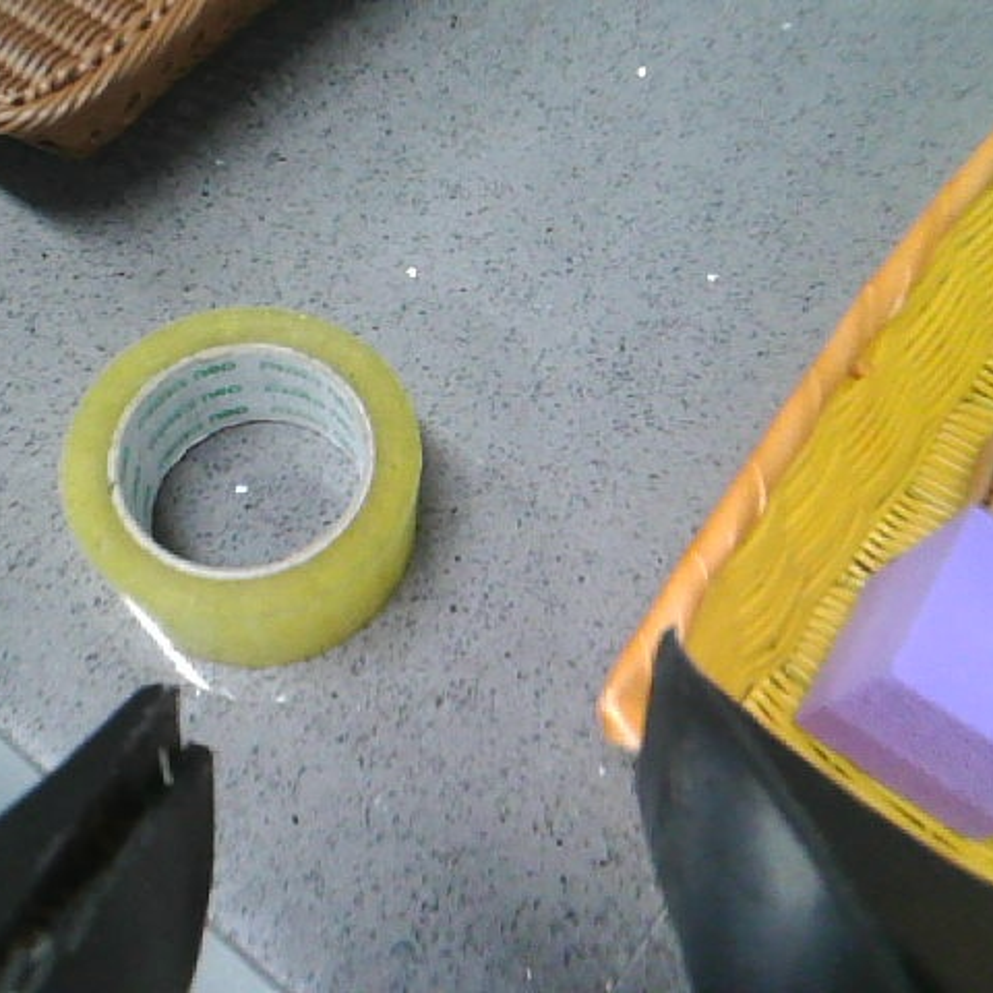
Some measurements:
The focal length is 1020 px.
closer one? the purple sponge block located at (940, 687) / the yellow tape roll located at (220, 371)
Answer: the purple sponge block
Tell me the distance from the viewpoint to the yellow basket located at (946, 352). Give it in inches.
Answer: 13.9 inches
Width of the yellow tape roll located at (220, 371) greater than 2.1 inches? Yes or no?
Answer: yes
